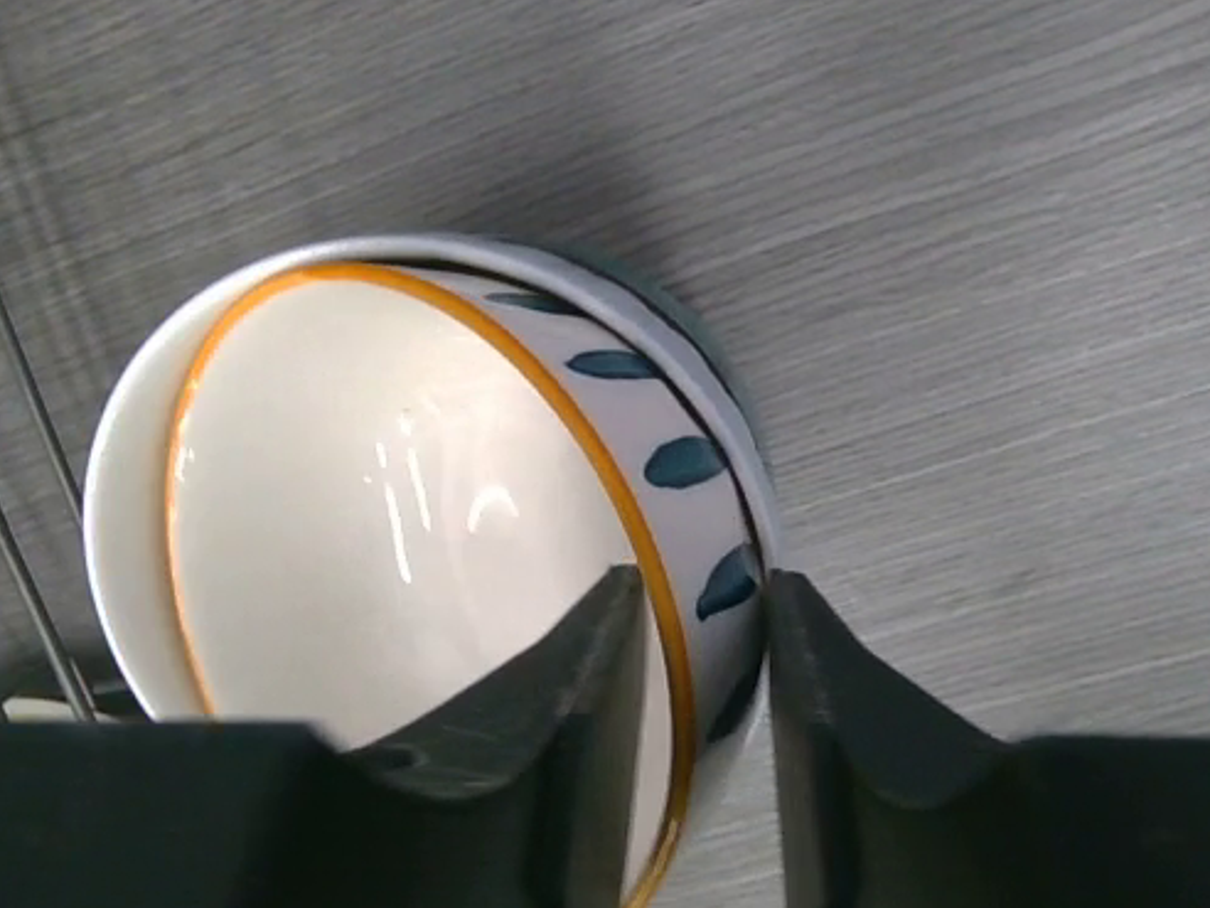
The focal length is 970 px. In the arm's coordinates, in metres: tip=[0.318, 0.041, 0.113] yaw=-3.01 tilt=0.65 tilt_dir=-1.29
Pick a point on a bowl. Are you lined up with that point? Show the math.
Bowl: pixel (675, 515)
Going straight down, the gripper lands at: (701, 592)
Error right in the image ≈ -0.002 m
Error up in the image ≈ 0.015 m
Image right, in the arm's axes = (cos(yaw), sin(yaw)) = (cos(-3.01), sin(-3.01)) = (-0.991, -0.131)
Image up, in the arm's axes = (-sin(yaw), cos(yaw)) = (0.131, -0.991)
Move = error right × image right + error up × image up = -0.002 × (-0.991, -0.131) + 0.015 × (0.131, -0.991) = (0.004, -0.015) m
Goal = tip + move = (0.318, 0.041) + (0.004, -0.015) = (0.322, 0.026) m
Distance to move = √(0.004² + (-0.015)²) = 0.016 m
Lined up (within 0.02 m)? 0.016 < 0.02, so yes
